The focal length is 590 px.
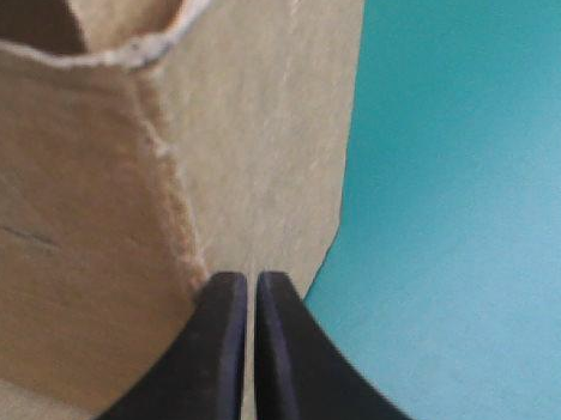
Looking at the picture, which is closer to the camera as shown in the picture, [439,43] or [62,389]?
[62,389]

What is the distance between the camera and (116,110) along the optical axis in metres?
0.079

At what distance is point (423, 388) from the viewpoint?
23.4cm

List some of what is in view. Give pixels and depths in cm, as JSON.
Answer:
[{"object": "wall", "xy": [41, 235], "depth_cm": 11.8}]

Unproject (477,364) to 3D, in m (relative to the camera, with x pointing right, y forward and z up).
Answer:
(0.074, 0.236, -0.058)

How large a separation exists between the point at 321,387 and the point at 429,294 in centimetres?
17.7

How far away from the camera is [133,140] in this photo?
0.272 ft

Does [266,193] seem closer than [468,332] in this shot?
Yes

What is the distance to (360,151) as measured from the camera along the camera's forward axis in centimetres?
28.1

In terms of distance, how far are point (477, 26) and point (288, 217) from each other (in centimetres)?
19.8

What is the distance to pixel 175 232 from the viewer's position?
10.0cm

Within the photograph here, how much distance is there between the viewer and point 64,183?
9.9 cm

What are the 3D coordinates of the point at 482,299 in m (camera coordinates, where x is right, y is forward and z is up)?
(0.080, 0.247, -0.035)

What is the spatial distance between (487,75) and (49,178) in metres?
0.251

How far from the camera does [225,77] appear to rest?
0.097 m

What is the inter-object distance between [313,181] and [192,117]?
106mm

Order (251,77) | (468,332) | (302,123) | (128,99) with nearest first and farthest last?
1. (128,99)
2. (251,77)
3. (302,123)
4. (468,332)

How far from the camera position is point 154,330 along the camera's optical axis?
13.5cm
